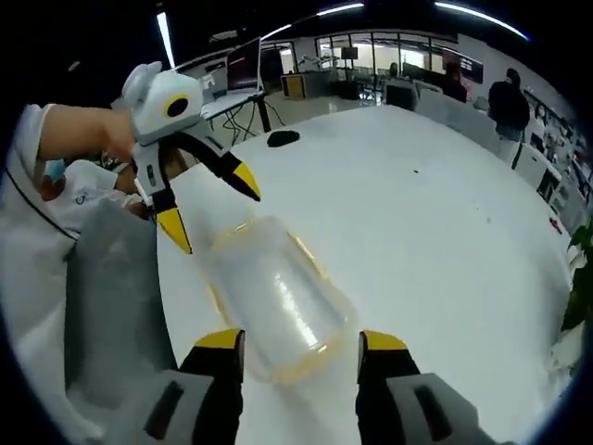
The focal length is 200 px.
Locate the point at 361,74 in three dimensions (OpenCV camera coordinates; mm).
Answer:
(1630, -4106, 3498)

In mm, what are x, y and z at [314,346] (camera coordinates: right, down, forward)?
(20, 130, 204)

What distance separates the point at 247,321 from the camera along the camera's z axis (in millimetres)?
233

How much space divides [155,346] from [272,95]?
569.0cm

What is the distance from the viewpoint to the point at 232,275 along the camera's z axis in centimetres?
28.1

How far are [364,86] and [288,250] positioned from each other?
5.43 meters

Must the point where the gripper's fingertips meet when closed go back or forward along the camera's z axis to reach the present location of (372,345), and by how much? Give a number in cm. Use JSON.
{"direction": "back", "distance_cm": 4.5}

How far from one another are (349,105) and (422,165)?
3873 mm

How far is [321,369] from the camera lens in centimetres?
18.4

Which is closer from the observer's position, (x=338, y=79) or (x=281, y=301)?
(x=281, y=301)

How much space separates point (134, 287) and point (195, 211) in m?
0.22

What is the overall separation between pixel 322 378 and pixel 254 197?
0.23 m

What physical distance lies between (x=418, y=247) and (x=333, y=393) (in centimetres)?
24.1

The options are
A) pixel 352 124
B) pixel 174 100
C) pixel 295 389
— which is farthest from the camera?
pixel 352 124

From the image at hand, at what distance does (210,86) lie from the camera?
346.1cm

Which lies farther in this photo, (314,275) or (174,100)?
(314,275)

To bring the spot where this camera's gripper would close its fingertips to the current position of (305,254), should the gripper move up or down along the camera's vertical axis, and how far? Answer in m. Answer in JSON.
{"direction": "up", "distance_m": 0.027}

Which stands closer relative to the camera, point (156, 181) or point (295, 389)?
point (156, 181)

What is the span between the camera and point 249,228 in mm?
338

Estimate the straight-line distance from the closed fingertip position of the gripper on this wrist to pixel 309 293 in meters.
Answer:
0.12

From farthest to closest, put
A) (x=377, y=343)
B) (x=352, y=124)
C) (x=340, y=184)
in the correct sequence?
1. (x=352, y=124)
2. (x=340, y=184)
3. (x=377, y=343)

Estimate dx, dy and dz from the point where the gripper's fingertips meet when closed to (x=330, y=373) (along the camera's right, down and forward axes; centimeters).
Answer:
(2.6, 10.1, 5.2)

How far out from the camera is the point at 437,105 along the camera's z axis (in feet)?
2.08

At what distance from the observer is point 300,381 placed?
0.581ft

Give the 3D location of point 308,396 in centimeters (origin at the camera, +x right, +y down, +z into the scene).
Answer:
(1.2, 18.0, 16.4)

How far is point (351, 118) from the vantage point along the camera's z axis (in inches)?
26.04

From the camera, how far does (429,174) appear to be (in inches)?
14.85
